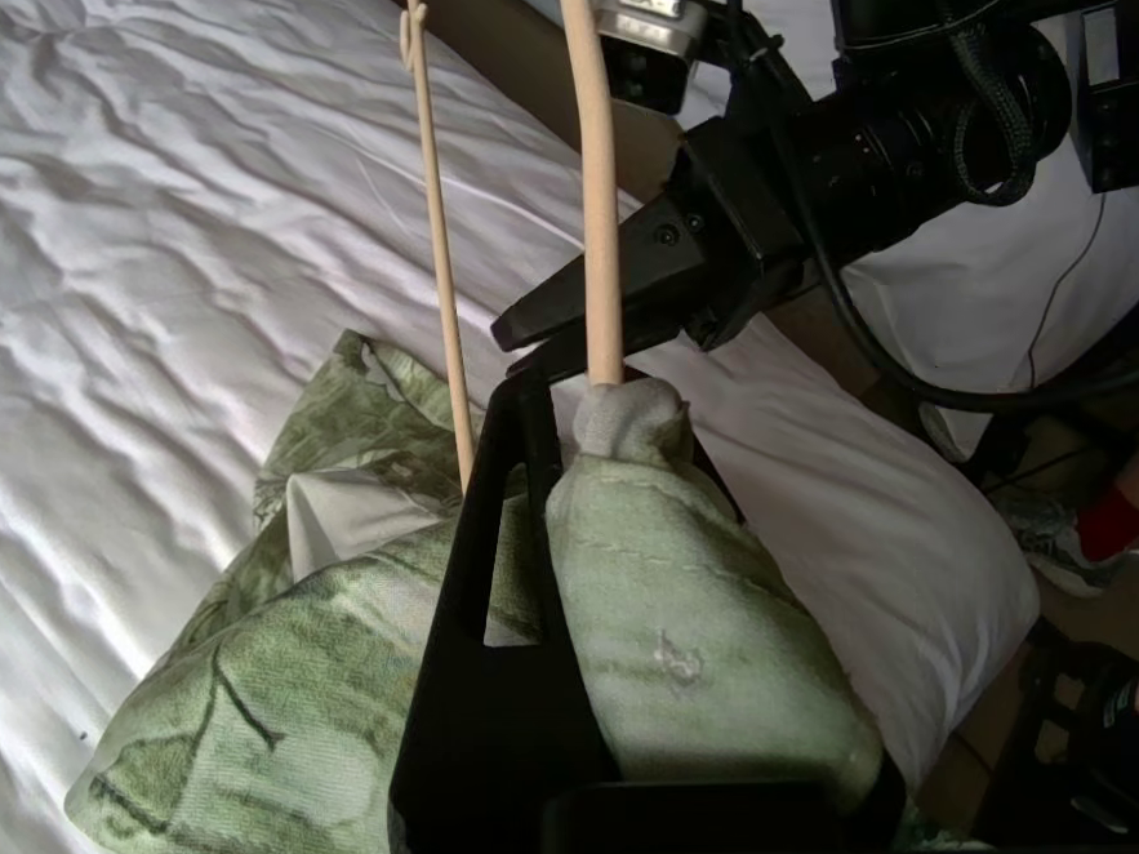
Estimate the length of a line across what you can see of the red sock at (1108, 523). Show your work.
True size ≈ 9.9 cm
Edge pixels: (1081, 544), (1134, 506)
Size in pixels = sqrt((1134 - 1081)^2 + (544 - 506)^2) = 65 px
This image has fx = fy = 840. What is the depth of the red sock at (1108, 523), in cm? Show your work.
Depth = focal length * true size / size in pixels = 840 * 9.9 / 65 = 127.9 cm
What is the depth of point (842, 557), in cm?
55.9
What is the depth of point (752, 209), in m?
0.248
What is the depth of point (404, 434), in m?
0.508
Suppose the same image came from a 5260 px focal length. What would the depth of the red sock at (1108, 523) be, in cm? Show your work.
Depth = focal length * true size / size in pixels = 5260 * 9.9 / 65 = 801.1 cm
